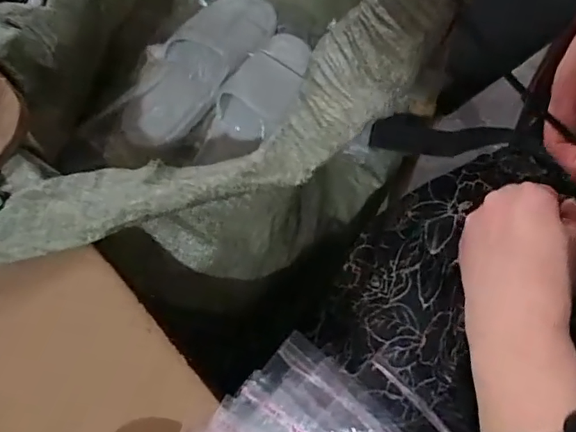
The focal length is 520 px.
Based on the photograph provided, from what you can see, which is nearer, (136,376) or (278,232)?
(136,376)

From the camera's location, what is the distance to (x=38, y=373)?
0.399 metres

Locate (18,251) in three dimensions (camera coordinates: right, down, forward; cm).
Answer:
(-19.7, 2.5, 40.9)

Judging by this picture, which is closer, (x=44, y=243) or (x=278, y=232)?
(x=44, y=243)

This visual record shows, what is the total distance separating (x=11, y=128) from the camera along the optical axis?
445 millimetres

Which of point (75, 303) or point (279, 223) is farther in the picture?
point (279, 223)

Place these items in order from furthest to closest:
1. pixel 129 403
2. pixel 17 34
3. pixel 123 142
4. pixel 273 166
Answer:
pixel 123 142 → pixel 17 34 → pixel 273 166 → pixel 129 403

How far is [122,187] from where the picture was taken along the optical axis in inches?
17.00

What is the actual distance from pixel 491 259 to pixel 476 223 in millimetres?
35

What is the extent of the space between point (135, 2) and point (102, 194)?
432 millimetres

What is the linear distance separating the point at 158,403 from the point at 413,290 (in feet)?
0.729

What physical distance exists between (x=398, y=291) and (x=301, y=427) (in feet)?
0.536

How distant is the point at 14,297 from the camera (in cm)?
41.5

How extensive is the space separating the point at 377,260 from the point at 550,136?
8.66 inches

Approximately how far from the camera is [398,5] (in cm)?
41.2

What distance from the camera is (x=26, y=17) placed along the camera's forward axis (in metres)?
0.532

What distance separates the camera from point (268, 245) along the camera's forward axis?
20.62 inches

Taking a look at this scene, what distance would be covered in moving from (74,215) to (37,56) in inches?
8.79

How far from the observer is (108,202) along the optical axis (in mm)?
417

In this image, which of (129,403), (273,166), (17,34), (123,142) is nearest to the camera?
(129,403)

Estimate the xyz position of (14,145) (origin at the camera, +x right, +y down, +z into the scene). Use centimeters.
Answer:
(-22.2, -5.9, 44.7)

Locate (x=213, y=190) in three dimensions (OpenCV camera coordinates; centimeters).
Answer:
(-5.9, -2.1, 42.7)

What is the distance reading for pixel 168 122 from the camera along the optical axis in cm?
68.8
